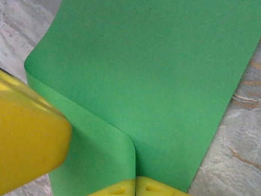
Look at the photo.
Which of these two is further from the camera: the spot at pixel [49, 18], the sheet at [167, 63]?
The spot at pixel [49, 18]
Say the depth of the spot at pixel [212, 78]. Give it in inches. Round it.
Approx. 3 inches
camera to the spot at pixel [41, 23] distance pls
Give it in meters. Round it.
Approx. 0.13 meters
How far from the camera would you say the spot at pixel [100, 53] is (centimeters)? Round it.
Approx. 11 centimeters
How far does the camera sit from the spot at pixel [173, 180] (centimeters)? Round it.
Approx. 9 centimeters
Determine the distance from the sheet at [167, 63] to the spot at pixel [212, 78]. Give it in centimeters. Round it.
Approx. 2 centimeters
